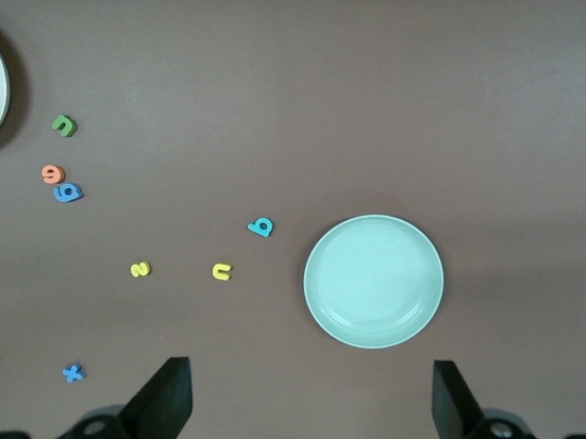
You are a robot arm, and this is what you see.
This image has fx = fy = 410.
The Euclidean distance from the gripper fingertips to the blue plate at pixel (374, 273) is 0.443 m.
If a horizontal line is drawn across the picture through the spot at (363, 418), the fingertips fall above it.
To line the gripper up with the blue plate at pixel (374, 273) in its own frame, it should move 0.062 m to the right and 0.070 m down.
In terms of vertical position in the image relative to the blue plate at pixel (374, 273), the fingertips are further down.
